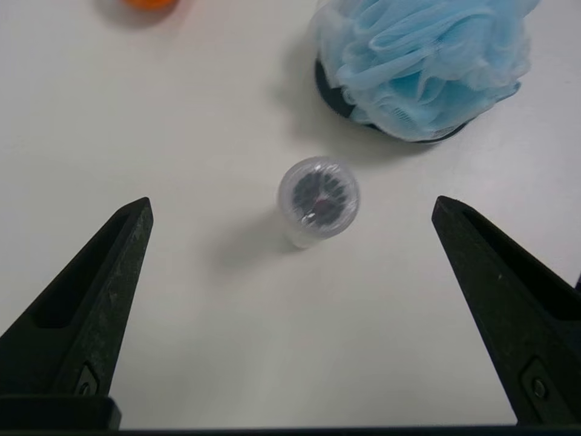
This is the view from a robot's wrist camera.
What's the as-the-crow-flies distance from the spot at (86, 145) to the spot at (539, 85), in cm? Answer in JSON. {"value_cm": 39.9}
From the camera's point of view, which is nearer: the spot at (56, 389) or the spot at (539, 85)? Answer in JSON. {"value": "spot at (56, 389)"}
Can you see whether the spot at (443, 64) or the slate-grey dish at (335, 103) is farther from the camera? Answer in JSON. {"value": "slate-grey dish at (335, 103)"}
what depth is the spot at (238, 145) at
I need it in cm. Answer in JSON. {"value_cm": 34.4}
Depth of the spot at (86, 145) from the viewer, in cm? Answer in JSON. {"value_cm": 35.0}
